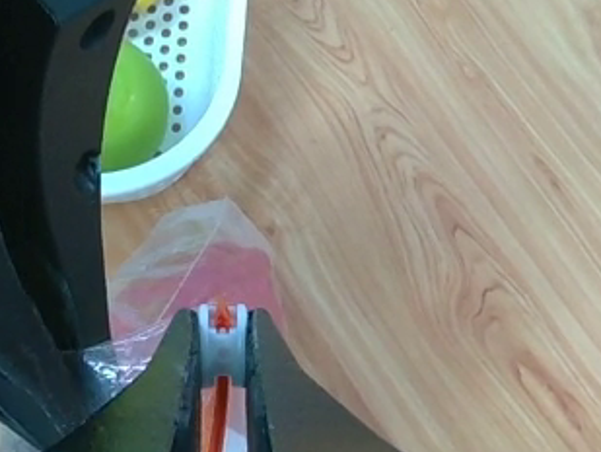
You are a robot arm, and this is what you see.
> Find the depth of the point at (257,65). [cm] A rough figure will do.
48cm
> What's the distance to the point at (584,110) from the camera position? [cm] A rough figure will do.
48cm
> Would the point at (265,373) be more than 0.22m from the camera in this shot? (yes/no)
no
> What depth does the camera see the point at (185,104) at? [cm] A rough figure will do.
46cm
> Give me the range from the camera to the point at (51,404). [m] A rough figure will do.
0.15m
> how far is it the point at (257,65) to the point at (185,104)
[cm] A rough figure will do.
5cm
